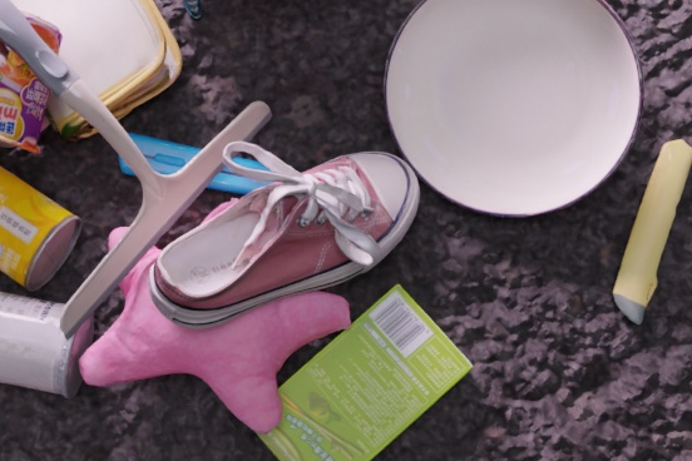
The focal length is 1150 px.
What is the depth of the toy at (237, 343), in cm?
86.8
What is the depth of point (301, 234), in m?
0.787
